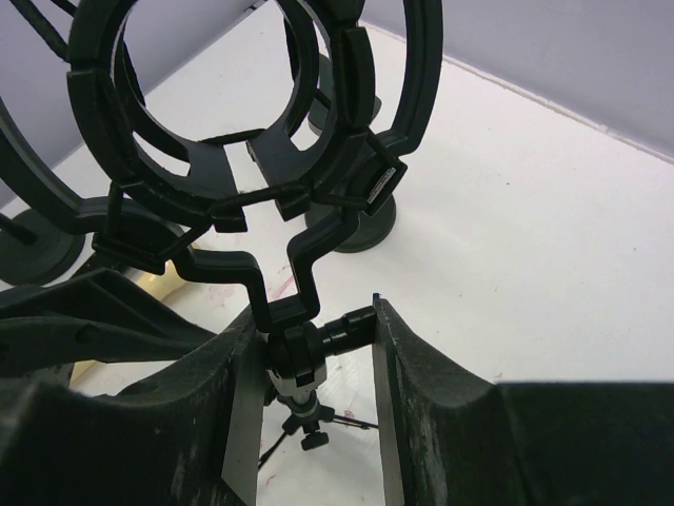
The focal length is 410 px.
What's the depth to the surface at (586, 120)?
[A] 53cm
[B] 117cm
[A]
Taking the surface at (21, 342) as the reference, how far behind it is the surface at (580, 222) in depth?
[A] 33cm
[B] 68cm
[A]
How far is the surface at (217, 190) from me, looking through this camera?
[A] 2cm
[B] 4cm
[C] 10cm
[C]
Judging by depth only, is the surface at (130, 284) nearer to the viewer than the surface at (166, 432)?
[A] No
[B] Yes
[A]
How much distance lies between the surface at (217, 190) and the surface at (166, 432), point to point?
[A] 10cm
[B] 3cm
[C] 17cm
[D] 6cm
[D]
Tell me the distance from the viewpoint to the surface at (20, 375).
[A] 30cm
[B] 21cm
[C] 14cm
[C]
